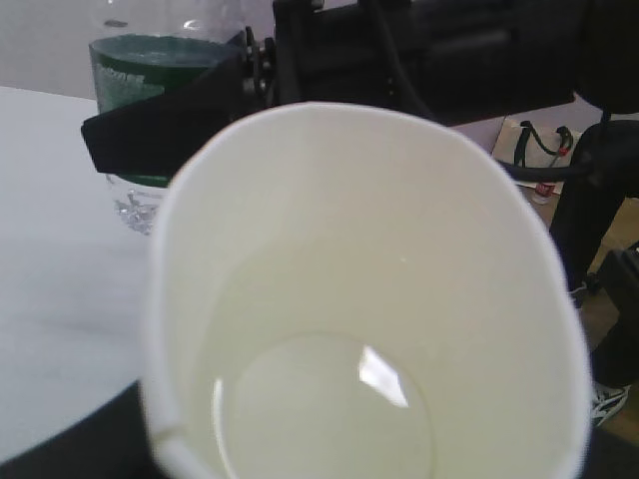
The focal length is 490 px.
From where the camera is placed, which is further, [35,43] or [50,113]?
[35,43]

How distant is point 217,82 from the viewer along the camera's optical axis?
184 millimetres

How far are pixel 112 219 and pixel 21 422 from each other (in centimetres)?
15.8

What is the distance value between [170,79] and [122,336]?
15.0 cm

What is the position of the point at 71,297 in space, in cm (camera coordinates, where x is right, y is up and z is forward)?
(-14.4, -4.3, 28.7)

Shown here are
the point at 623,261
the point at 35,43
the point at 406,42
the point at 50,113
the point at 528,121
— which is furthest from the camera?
the point at 528,121

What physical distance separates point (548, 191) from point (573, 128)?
250 mm

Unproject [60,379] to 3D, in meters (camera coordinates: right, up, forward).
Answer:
(-0.127, -0.077, 0.244)

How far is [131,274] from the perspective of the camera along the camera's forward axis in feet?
1.013

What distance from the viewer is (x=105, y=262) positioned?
314mm

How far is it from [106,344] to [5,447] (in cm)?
6.4

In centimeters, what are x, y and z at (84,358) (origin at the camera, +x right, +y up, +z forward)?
(-12.1, -7.0, 25.5)

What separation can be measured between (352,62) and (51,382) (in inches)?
8.15

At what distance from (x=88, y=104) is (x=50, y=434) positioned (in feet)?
1.179

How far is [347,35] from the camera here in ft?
0.595

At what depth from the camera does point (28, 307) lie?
27.6 centimetres

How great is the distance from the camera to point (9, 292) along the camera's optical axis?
0.929 ft

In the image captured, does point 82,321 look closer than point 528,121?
Yes

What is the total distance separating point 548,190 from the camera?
1851mm

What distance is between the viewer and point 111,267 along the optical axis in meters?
0.311

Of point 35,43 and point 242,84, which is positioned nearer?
point 242,84

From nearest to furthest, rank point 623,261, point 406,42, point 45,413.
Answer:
point 406,42 < point 45,413 < point 623,261

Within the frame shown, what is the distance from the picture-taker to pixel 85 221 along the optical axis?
34.5 cm
